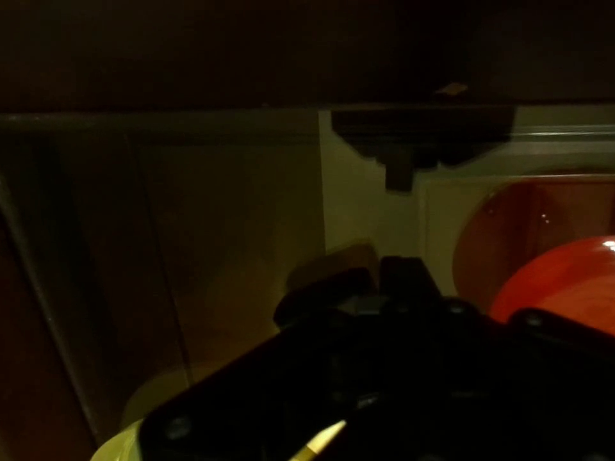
How far from the camera would you say the spot at (226, 51) is? Roughly is fine.
Answer: 8 in
What's the z-distance of the spot at pixel (324, 295) from the camera? Roughly is fine.
Answer: 9 in
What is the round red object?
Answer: Plate
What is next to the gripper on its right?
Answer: A round red object
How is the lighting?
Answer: Very dim
Does the spot at (37, 342) lie beyond 20 in of the camera? Answer yes or no.
Answer: No
